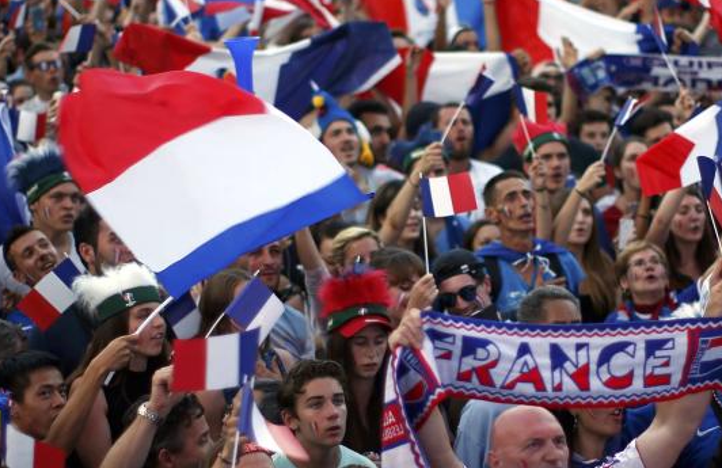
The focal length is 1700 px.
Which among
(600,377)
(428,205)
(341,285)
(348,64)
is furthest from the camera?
(348,64)

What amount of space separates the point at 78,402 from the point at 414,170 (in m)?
3.42

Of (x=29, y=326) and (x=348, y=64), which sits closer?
(x=29, y=326)

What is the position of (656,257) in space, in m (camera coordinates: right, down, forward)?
(1.35, 0.10, 7.74)

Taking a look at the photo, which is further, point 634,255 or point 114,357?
point 634,255

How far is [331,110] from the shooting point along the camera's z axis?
10.9m

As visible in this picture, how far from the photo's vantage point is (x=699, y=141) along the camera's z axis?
27.1 feet

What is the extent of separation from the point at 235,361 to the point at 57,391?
151cm

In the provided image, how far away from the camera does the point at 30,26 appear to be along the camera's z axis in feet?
51.8

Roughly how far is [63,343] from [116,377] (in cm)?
56

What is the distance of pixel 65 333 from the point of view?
24.0 ft

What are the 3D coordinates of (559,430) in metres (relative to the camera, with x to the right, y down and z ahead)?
(0.61, 0.60, 5.19)

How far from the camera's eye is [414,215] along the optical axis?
8.96 m

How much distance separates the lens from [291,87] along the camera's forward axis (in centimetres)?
1226

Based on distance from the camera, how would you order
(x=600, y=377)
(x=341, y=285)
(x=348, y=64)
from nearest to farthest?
(x=600, y=377) → (x=341, y=285) → (x=348, y=64)

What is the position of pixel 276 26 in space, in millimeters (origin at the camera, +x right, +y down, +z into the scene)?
(-694, -1707, 14159)

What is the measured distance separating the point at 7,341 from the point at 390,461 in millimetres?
2381

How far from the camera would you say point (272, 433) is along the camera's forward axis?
5.58 meters

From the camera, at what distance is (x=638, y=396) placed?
206 inches

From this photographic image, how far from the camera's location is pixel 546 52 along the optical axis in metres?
14.4

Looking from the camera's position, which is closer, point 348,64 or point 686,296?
point 686,296

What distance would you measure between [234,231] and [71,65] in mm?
8188

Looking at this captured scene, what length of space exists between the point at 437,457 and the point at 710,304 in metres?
1.09
